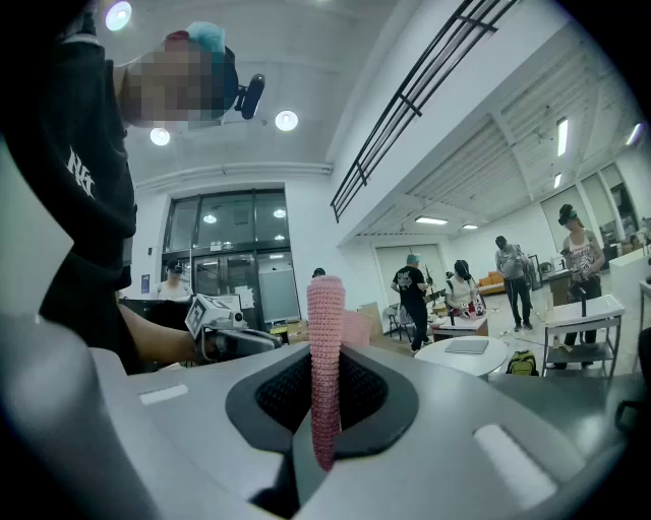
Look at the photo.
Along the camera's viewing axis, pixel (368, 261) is 440 centimeters out.
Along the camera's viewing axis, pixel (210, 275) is 325 centimeters out.
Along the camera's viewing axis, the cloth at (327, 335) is 9 centimeters out.
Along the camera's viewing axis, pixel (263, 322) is 339 centimeters out.
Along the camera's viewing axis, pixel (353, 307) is 388 centimeters out.
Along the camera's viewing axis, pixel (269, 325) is 341 centimeters out.
